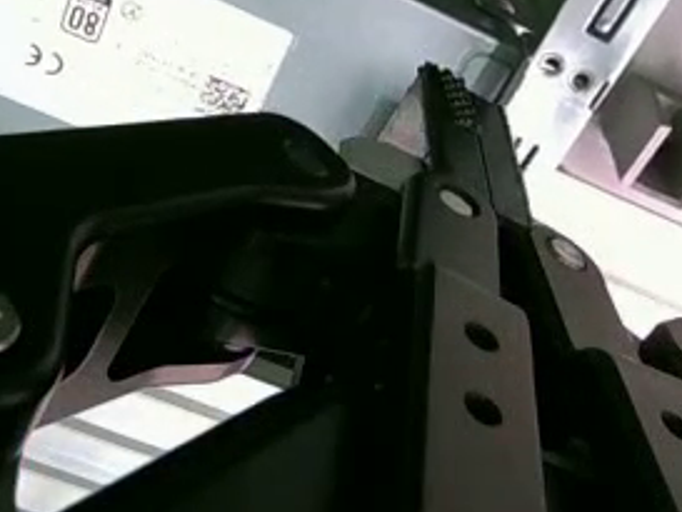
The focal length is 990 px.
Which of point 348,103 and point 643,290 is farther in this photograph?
point 643,290

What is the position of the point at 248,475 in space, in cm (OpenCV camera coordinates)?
(-0.7, 1.7, 8.0)

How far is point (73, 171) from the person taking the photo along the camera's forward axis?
0.328 feet

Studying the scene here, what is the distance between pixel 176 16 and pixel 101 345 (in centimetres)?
12.0

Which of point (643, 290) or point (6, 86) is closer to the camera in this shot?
point (6, 86)

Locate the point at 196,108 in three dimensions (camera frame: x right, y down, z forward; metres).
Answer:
(-0.032, -0.033, 0.223)

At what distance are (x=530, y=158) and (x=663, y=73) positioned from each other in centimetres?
19.1

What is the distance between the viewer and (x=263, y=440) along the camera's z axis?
0.084 m

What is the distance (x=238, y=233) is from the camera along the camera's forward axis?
11.4cm

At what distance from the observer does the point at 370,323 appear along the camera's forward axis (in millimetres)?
108

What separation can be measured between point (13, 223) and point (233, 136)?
0.035m

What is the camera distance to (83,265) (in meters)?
0.094

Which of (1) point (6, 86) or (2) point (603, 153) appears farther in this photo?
(2) point (603, 153)

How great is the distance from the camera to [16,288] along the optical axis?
0.083 m

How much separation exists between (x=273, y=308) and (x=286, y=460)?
3.8 cm

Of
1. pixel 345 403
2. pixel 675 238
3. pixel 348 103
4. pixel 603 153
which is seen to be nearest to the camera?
pixel 345 403

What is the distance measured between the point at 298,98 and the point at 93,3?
4.8 centimetres

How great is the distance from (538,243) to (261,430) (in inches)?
2.22

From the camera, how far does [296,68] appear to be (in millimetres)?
216

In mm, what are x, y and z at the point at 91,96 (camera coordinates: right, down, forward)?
(-56, -36, 223)

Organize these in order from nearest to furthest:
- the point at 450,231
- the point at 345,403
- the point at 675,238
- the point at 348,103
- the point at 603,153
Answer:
the point at 345,403, the point at 450,231, the point at 348,103, the point at 603,153, the point at 675,238

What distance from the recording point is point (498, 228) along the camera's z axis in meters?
0.130

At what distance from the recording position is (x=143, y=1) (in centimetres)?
20.9
